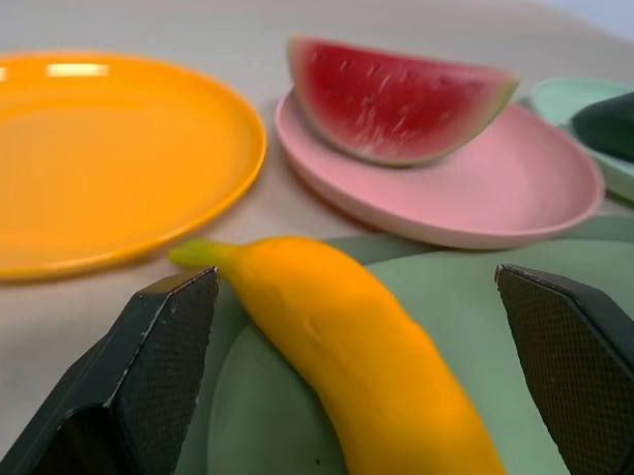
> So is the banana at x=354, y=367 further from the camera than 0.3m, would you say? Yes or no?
no
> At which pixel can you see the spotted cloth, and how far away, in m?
This photo doesn't show any spotted cloth.
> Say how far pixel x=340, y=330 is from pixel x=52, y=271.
0.122m
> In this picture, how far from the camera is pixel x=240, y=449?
0.127m
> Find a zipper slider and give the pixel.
I don't see the zipper slider anywhere in the frame.
